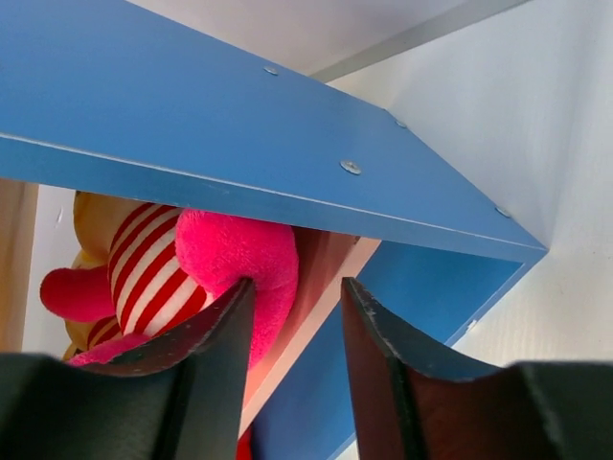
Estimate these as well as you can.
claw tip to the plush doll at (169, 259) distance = 2.2in
